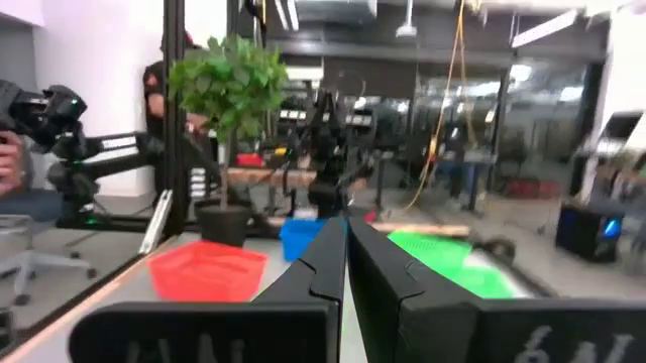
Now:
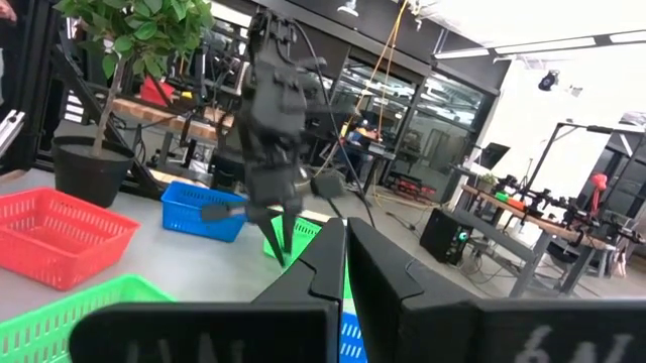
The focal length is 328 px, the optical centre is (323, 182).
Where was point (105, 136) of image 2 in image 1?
[228, 194]
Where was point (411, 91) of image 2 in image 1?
[496, 87]
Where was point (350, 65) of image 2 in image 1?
[423, 80]
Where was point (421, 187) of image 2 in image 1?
[539, 184]
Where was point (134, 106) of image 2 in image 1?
[241, 171]
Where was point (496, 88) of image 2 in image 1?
[600, 51]
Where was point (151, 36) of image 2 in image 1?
[247, 105]
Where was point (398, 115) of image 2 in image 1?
[489, 116]
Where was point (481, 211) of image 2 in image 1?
[630, 194]
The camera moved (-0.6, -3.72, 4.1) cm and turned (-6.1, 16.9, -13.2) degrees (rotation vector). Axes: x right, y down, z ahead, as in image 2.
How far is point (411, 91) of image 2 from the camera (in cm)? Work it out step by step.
Match in image 1: (496, 87)
Lens distortion: small
Without the rotation = (496, 87) rotated by (6.1, -16.9, 13.2) degrees = (409, 89)
Shift in x = 409 − 411 = -2 px, too small to triangulate
Depth ≈ 430.8 cm
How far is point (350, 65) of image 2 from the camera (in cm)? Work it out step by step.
Match in image 1: (423, 80)
Lens distortion: small
Without the rotation = (423, 80) rotated by (6.1, -16.9, 13.2) degrees = (350, 62)
Shift in y = 62 − 65 = -3 px, too small to triangulate
Depth ≈ 410.4 cm
